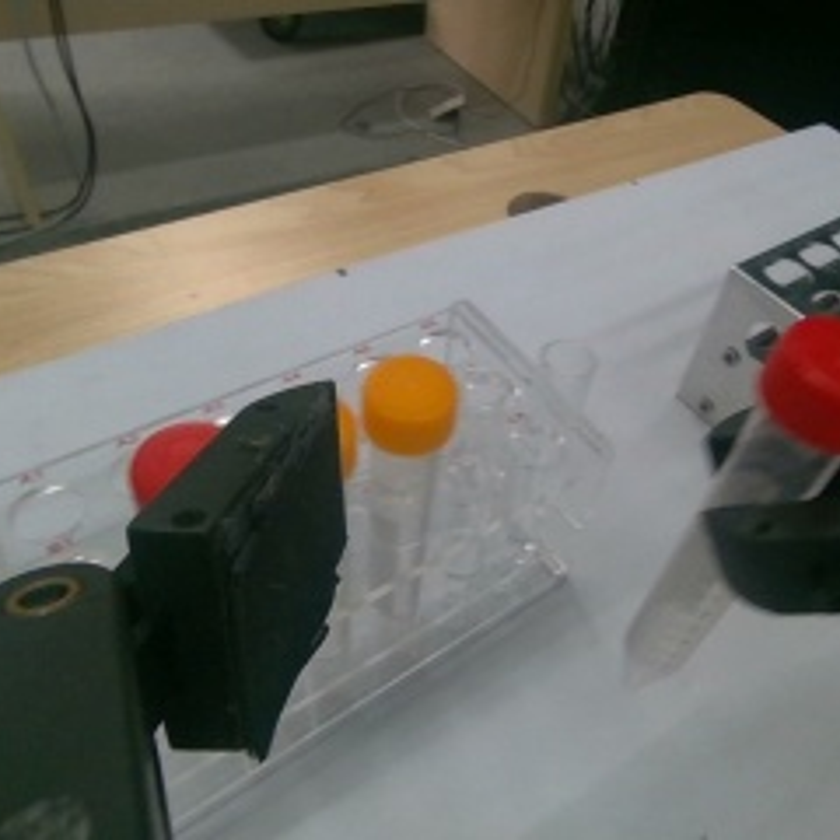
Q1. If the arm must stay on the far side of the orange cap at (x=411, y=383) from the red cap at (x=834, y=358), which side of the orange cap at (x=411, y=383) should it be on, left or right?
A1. Left

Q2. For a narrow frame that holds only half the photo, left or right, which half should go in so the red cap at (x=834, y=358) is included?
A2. Right

